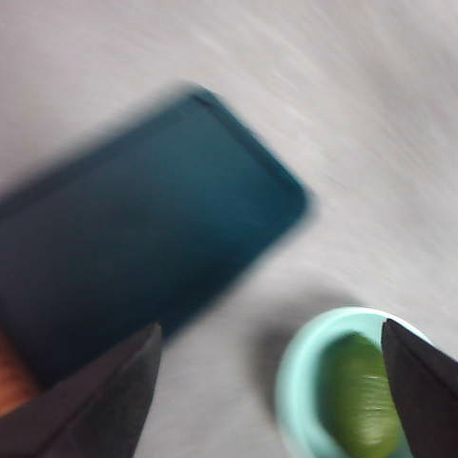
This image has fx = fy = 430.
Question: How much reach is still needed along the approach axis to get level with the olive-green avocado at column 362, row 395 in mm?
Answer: 122 mm

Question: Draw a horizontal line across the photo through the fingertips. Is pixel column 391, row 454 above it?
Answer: no

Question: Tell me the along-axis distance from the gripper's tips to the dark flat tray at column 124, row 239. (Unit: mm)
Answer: 199 mm

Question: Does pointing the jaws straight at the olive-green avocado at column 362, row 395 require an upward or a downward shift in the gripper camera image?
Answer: down

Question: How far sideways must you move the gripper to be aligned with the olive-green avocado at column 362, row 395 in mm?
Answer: right by 57 mm

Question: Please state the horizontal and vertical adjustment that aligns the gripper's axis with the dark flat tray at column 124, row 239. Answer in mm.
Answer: left by 113 mm, then down by 51 mm

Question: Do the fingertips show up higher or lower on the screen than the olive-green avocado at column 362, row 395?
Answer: higher

